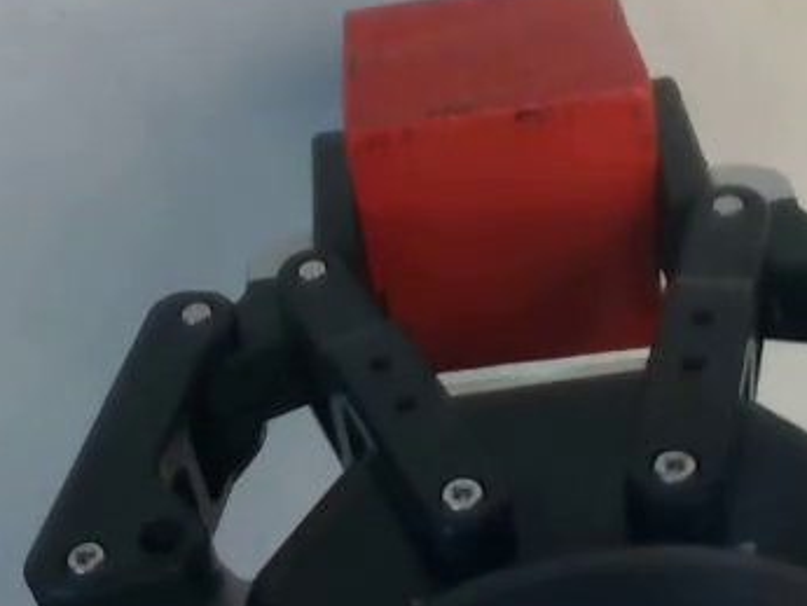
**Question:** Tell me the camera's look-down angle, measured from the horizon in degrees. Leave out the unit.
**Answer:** 54

